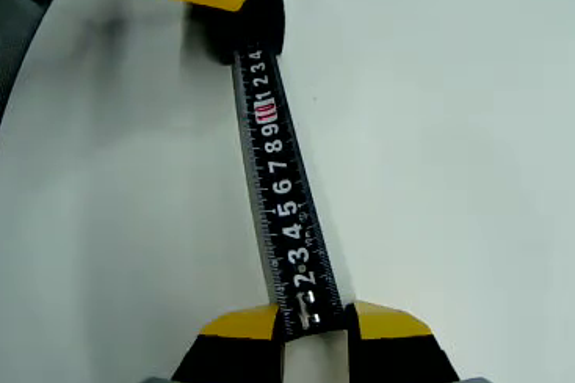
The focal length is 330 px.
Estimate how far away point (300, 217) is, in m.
0.13
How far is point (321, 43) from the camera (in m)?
0.19
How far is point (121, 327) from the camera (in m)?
0.12
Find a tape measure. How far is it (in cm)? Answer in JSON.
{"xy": [290, 240], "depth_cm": 12.3}
